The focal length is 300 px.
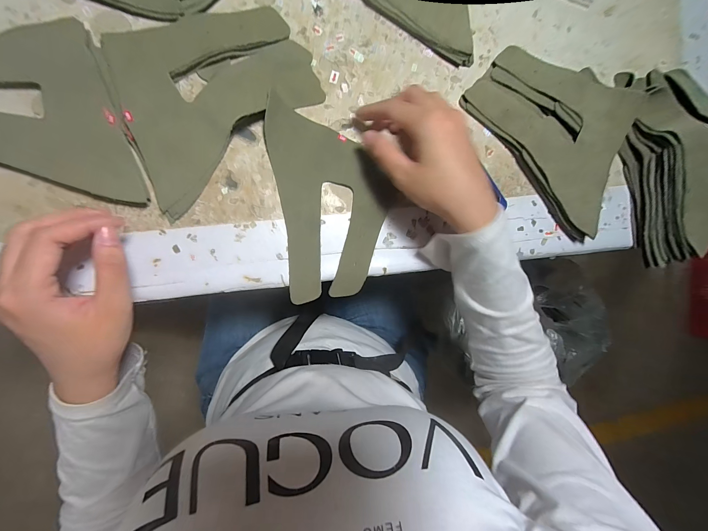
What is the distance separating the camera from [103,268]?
0.662 ft

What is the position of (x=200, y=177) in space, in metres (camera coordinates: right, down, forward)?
(-0.130, -0.075, 0.254)

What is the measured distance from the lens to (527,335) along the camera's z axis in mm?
274

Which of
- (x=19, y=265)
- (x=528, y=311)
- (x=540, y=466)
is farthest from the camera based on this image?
(x=528, y=311)

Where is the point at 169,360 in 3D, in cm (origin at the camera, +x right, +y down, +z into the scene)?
(-65.7, 33.8, 106.8)

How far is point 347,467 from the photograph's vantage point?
0.175 meters

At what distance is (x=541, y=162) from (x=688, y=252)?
0.170 metres

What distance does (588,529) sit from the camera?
17.7 cm

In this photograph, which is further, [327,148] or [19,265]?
[327,148]

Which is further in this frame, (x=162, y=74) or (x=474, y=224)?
(x=162, y=74)

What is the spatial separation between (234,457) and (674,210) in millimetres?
446

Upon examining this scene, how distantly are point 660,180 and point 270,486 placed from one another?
1.455ft

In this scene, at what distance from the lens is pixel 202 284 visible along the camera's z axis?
10.43 inches

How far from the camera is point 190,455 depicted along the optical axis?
0.180 meters

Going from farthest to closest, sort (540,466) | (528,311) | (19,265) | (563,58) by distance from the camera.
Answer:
(563,58), (528,311), (540,466), (19,265)

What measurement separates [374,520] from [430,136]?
0.236 meters

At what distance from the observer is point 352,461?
0.178 metres

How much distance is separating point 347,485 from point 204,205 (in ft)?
0.783

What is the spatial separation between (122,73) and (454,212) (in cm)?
28.5

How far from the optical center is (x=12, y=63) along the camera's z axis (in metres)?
0.230

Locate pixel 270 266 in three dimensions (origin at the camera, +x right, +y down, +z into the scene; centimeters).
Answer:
(-7.7, 0.1, 27.5)

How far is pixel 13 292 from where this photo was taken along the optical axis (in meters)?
0.177
